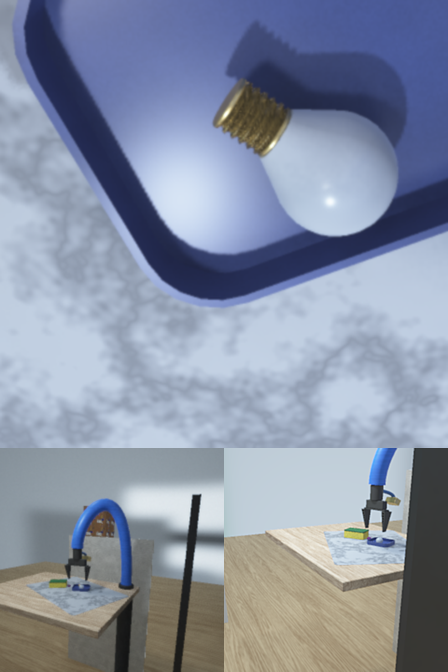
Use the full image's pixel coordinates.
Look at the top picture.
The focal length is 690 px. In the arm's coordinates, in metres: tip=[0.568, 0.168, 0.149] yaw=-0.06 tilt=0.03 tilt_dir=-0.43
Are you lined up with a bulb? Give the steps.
Bulb: at (315, 159)
Where the gripper would land: (244, 180)
Offset right in the image ≈ 0.015 m
Offset up in the image ≈ 0.015 m
Image right, in the arm's axes = (cos(yaw), sin(yaw)) = (cos(-0.06), sin(-0.06)) = (0.998, -0.060)
Image up, in the arm's axes = (-sin(yaw), cos(yaw)) = (0.060, 0.998)
Move = offset right * image right + offset up * image up = 0.015 * (0.998, -0.060) + 0.015 * (0.060, 0.998) = (0.016, 0.014) m
New position = tip + move = (0.568, 0.168) + (0.016, 0.014) = (0.584, 0.182) m
Length of the move = sqrt(0.016^2 + 0.014^2) = 0.021 m
Lined up (within 0.02 m)? 0.021 >= 0.02, so no
